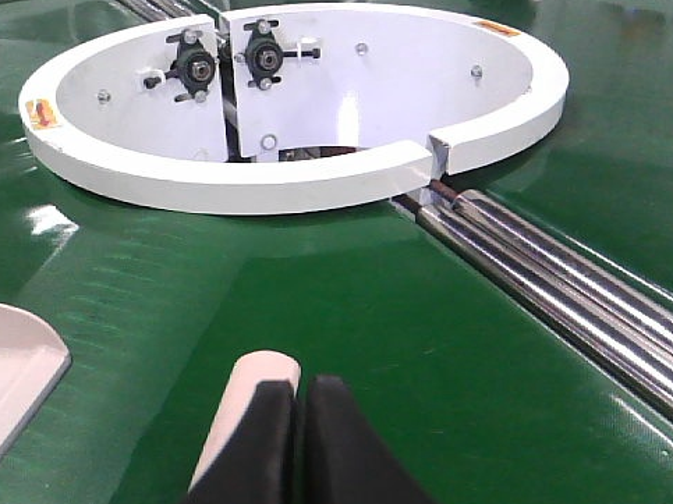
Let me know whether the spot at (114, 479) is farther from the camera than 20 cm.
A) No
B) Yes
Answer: B
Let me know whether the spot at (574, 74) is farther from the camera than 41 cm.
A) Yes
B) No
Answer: A
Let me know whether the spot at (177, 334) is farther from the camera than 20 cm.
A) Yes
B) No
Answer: A
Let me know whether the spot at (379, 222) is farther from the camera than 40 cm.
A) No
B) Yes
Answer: B
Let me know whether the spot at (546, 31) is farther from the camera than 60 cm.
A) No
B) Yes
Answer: B
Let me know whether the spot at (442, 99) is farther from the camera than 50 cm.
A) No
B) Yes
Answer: B
